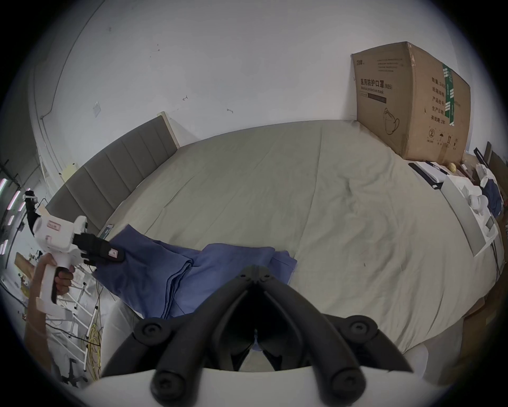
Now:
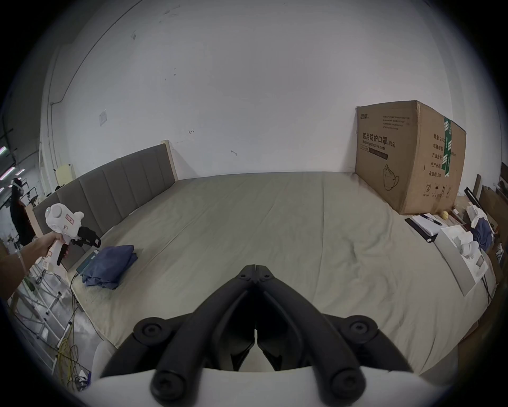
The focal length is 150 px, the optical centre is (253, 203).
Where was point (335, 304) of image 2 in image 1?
[327, 238]
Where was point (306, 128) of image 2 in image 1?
[299, 78]
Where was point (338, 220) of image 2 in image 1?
[334, 160]
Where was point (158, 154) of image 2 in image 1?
[156, 126]
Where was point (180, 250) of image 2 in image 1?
[181, 202]
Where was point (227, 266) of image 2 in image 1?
[222, 208]
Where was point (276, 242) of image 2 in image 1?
[268, 182]
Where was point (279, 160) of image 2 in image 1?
[276, 112]
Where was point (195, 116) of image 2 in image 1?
[186, 84]
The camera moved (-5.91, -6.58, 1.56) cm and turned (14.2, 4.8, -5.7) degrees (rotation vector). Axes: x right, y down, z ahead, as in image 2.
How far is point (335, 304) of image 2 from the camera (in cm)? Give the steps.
Match in image 1: (327, 238)
Lens distortion: too large to triangulate
Depth by eye ~ 24.1 cm
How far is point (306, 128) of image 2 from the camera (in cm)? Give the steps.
Match in image 1: (299, 78)
Lens distortion: too large to triangulate
Depth by eye ~ 91.0 cm
